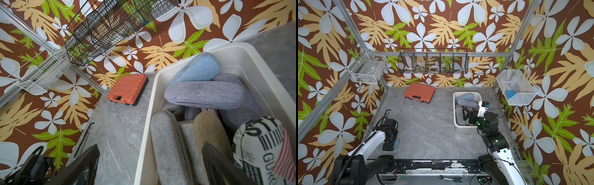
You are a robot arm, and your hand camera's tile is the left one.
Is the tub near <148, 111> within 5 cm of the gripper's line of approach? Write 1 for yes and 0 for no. 0
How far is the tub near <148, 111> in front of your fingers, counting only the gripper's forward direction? 6.0 in
